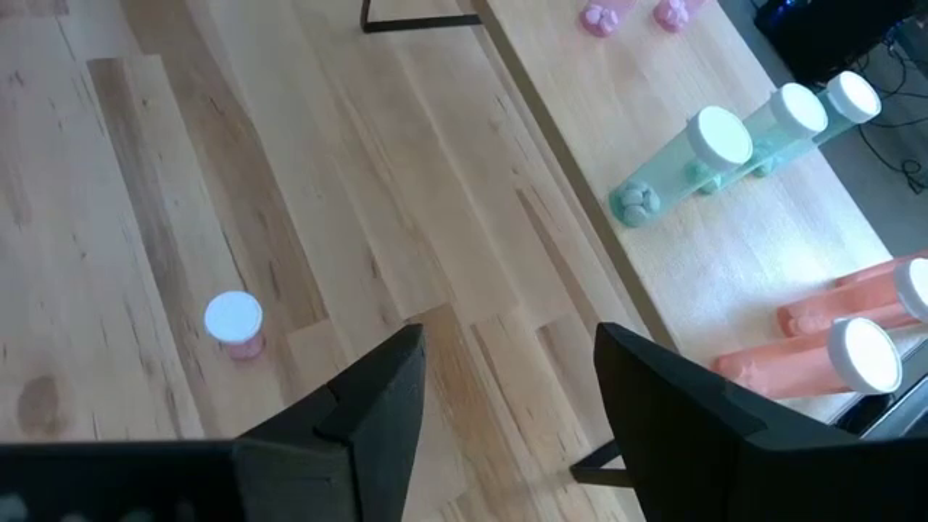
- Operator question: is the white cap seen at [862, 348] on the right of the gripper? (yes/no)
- yes
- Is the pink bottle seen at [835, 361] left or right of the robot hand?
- right
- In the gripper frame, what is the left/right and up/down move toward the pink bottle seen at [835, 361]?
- right 11.4 cm; down 3.3 cm
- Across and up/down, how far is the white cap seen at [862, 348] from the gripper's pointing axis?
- right 12.2 cm; down 2.8 cm
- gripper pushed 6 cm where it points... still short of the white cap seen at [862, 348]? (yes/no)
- no
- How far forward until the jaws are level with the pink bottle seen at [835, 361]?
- ~4.2 cm
